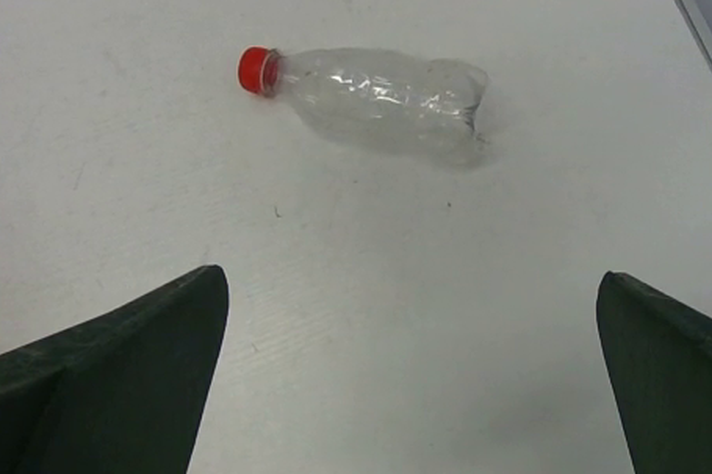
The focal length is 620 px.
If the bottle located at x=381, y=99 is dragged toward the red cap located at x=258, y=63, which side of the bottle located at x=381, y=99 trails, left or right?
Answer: Right.
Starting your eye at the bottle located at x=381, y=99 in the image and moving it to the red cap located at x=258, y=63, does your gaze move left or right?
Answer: Left.
